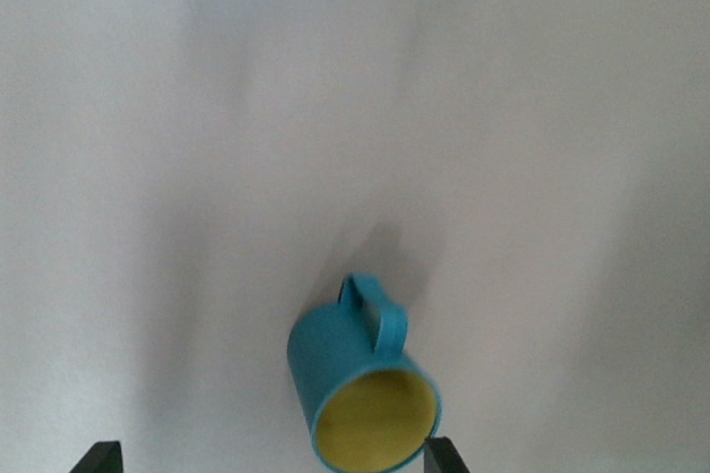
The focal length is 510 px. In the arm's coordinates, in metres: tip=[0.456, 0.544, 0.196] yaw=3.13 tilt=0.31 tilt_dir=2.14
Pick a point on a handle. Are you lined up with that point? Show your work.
Handle: at (362, 293)
Where the gripper would land: (237, 243)
Offset right in the image ≈ 0.073 m
Offset up in the image ≈ -0.021 m
Image right, in the arm's axes = (cos(yaw), sin(yaw)) = (cos(3.13), sin(3.13)) = (-1.000, 0.012)
Image up, in the arm's axes = (-sin(yaw), cos(yaw)) = (-0.012, -1.000)
Move = offset right × image right + offset up × image up = 0.073 × (-1.000, 0.012) + (-0.021) × (-0.012, -1.000) = (-0.073, 0.022) m
New position = tip + move = (0.456, 0.544) + (-0.073, 0.022) = (0.383, 0.566) m
Distance to move = √((-0.073)² + 0.022²) = 0.076 m
Lined up (within 0.02 m)? 0.076 ≥ 0.02, so no
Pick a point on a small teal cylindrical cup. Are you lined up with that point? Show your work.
Small teal cylindrical cup: at (341, 374)
Where the gripper would land: (237, 243)
Offset right in the image ≈ 0.049 m
Offset up in the image ≈ -0.048 m
Image right, in the arm's axes = (cos(yaw), sin(yaw)) = (cos(3.13), sin(3.13)) = (-1.000, 0.012)
Image up, in the arm's axes = (-sin(yaw), cos(yaw)) = (-0.012, -1.000)
Move = offset right × image right + offset up × image up = 0.049 × (-1.000, 0.012) + (-0.048) × (-0.012, -1.000) = (-0.048, 0.049) m
New position = tip + move = (0.456, 0.544) + (-0.048, 0.049) = (0.408, 0.593) m
Distance to move = √((-0.048)² + 0.049²) = 0.069 m
Lined up (within 0.02 m)? 0.069 ≥ 0.02, so no
